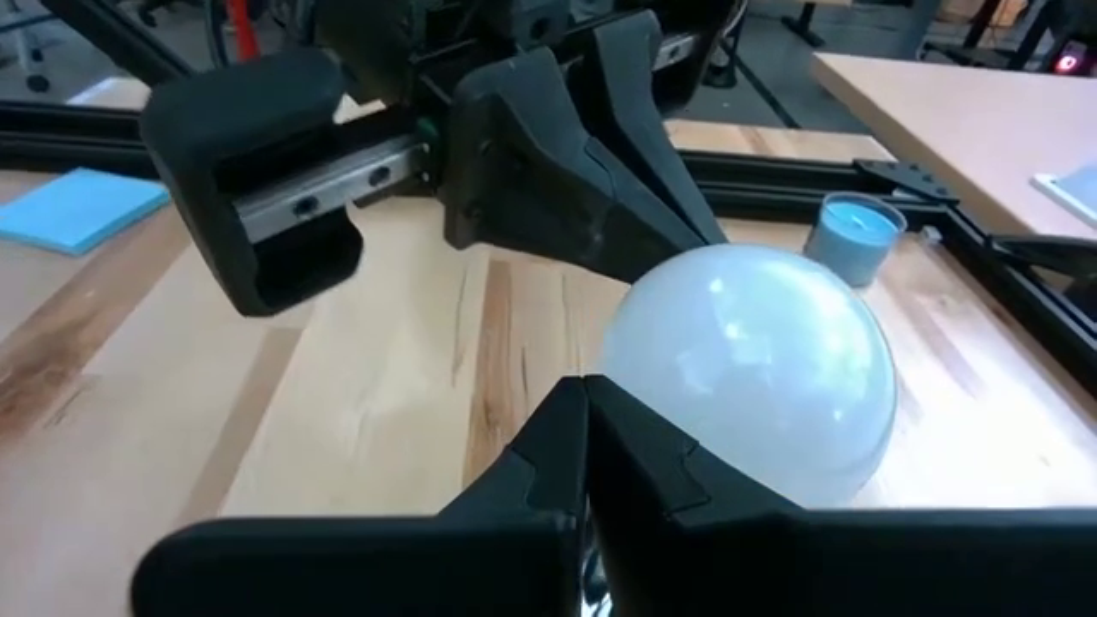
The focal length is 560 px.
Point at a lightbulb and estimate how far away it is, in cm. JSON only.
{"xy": [744, 348], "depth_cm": 11.3}
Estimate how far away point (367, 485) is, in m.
0.226
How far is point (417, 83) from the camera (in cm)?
13.7
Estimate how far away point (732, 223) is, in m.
0.407
